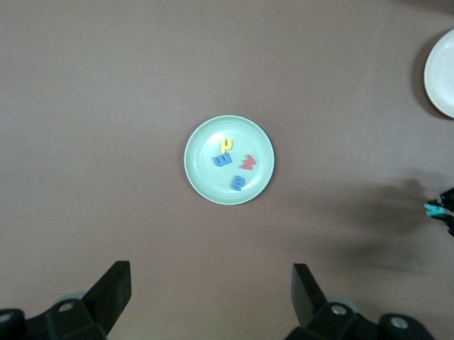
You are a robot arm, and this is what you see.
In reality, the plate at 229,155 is 20 cm wide.
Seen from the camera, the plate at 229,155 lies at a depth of 63 cm.
